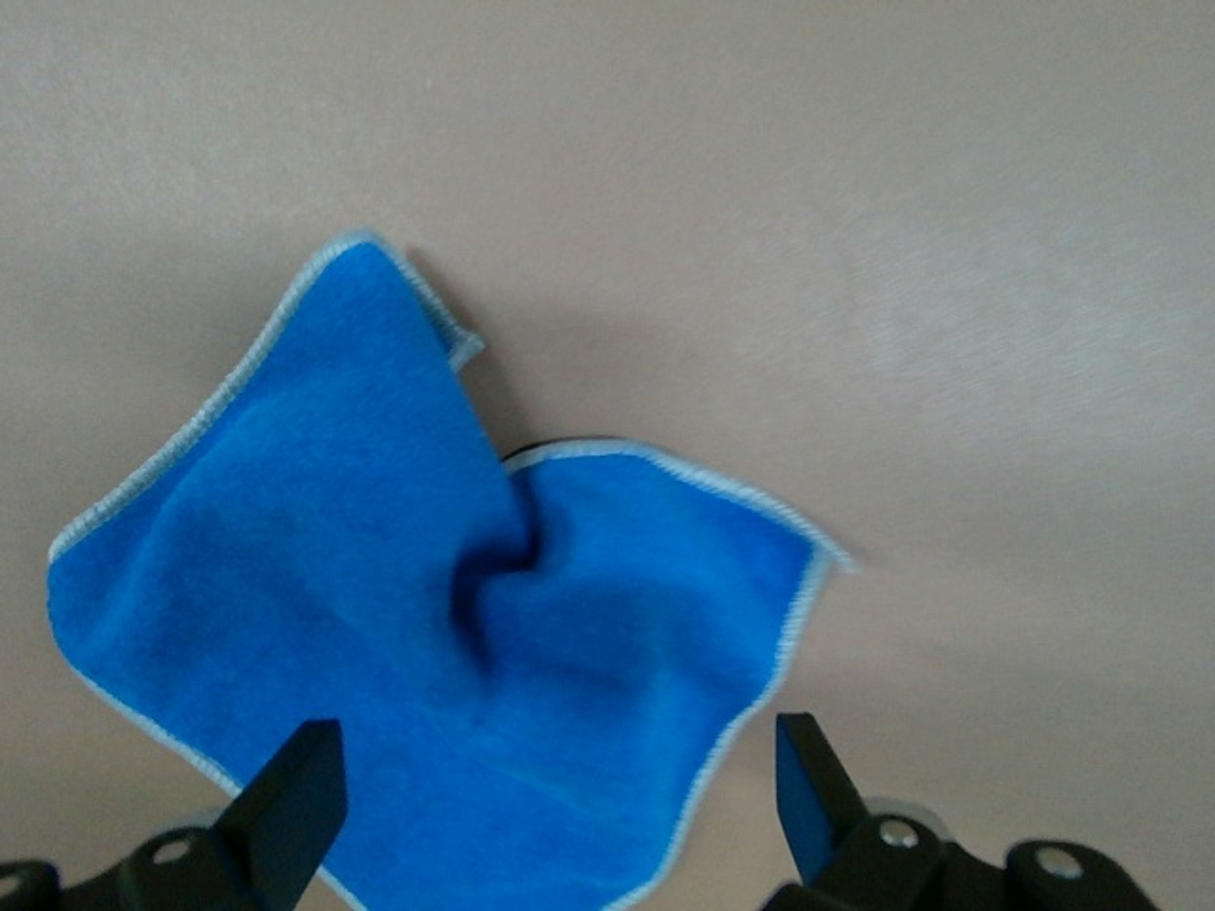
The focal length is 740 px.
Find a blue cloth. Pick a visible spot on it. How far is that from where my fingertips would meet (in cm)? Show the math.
Where the fingertips would meet: at (563, 726), depth ≈ 16.4 cm
Blue cloth: at (542, 636), depth ≈ 20.4 cm
Ahead = object depth - fingertip depth = 20.4 - 16.4 = 4.0 cm
Right of the fingertips ≈ -0.9 cm
Down from the fingertips ≈ -1.0 cm
Distance = √(ahead² + right² + down²) = √(4.0² + (-0.9)² + (-1.0)²) = 4.2 cm
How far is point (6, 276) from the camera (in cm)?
23.5
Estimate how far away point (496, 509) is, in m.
0.207
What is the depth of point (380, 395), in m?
0.198
